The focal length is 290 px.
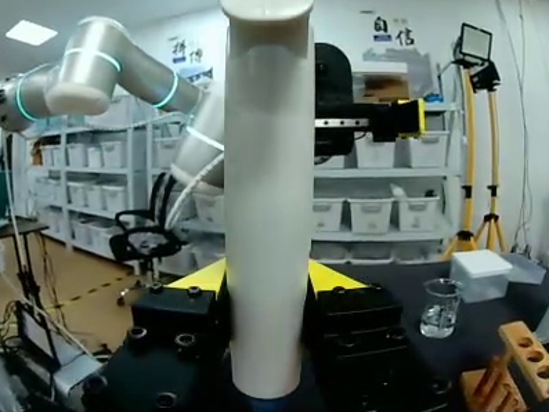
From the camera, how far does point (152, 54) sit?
8.780 ft

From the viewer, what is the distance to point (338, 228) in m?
1.91

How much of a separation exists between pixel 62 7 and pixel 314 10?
2679mm

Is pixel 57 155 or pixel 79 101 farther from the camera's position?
pixel 57 155

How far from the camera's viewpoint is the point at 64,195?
2653 mm

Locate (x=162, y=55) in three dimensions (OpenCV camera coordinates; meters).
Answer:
(-1.207, -1.559, 2.645)

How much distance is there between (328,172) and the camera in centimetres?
184.7

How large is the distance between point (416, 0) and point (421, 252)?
2.15 meters

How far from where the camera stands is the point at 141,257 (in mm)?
1647

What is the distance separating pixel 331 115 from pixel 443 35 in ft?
8.36

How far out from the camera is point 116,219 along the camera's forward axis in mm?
1997

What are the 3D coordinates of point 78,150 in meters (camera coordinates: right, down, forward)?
(-2.058, -0.501, 2.520)

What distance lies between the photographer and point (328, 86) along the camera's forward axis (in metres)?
0.26

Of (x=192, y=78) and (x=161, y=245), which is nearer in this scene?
(x=161, y=245)

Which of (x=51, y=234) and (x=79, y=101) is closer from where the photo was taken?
(x=79, y=101)

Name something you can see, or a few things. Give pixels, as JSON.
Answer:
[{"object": "pipette", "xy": [268, 221]}]

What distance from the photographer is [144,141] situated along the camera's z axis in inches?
94.40

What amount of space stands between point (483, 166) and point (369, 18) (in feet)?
5.24
